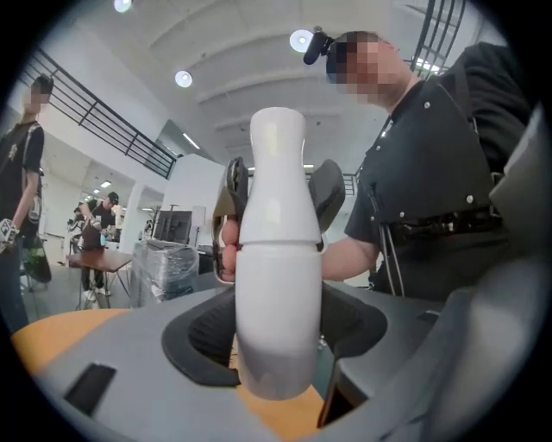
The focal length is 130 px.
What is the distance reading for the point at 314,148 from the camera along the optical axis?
7495 mm

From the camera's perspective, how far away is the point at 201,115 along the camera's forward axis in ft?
17.814

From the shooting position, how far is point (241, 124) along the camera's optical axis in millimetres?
6388

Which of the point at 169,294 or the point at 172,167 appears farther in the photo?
the point at 172,167

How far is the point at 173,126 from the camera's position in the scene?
4.829 metres

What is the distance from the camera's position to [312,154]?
815.4cm

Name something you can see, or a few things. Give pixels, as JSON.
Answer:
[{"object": "plastic spray bottle", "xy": [274, 312]}]

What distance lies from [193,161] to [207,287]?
5.287m

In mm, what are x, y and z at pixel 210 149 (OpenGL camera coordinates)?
(-4042, 4272, -7032)

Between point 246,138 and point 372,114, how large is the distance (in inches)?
281.19

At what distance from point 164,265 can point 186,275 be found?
33.5 centimetres

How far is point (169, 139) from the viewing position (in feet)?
18.379

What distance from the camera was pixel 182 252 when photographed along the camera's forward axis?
149.5 cm

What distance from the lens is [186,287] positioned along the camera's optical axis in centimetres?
141.3

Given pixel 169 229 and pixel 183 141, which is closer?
pixel 169 229

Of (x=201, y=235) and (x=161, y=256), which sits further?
(x=201, y=235)

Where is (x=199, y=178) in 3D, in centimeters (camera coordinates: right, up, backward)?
(-279.1, 147.1, -424.5)

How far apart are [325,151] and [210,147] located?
727.7 cm
